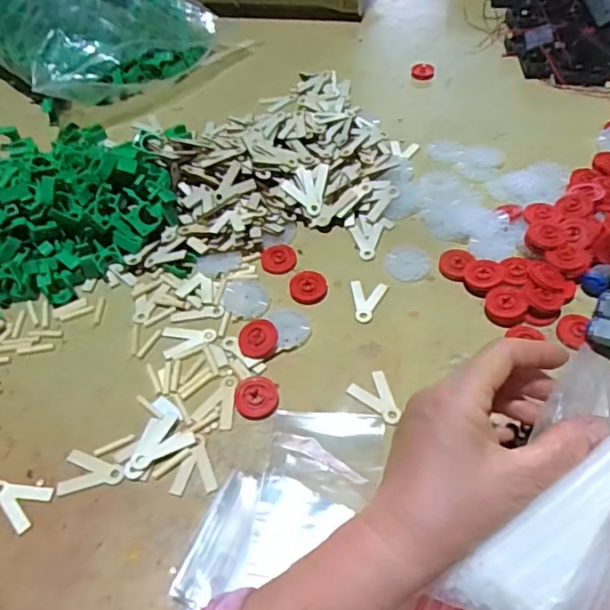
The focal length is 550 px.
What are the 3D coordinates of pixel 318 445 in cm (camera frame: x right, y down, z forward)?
(1.0, 9.9, 38.6)

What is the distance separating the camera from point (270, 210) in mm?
524

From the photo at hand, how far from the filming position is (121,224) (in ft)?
1.654

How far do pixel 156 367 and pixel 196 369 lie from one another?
0.107 feet

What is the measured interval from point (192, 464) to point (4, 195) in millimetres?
296

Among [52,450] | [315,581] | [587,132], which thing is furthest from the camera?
[587,132]

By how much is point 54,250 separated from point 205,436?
242mm

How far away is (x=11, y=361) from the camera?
0.451 metres

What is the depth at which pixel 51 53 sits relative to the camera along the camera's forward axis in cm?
59.2

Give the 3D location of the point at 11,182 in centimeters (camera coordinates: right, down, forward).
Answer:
(-26.9, -11.2, 50.6)

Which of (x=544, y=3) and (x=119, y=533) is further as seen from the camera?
(x=544, y=3)

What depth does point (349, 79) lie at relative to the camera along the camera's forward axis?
68.6 cm

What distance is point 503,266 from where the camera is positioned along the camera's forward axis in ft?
1.546

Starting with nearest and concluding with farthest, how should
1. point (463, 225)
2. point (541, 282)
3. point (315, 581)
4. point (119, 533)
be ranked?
point (315, 581) < point (119, 533) < point (541, 282) < point (463, 225)

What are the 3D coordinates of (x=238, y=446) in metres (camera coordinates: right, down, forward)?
(-0.047, 0.102, 0.396)

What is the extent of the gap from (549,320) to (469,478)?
232 millimetres

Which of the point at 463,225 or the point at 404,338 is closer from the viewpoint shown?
the point at 404,338

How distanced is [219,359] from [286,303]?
0.078 m

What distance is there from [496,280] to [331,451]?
202mm

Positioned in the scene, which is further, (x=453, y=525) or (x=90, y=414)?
(x=90, y=414)

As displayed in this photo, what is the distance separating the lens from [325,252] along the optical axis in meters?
0.512

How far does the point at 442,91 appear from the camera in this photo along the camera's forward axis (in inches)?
26.67

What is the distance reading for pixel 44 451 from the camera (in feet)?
1.319
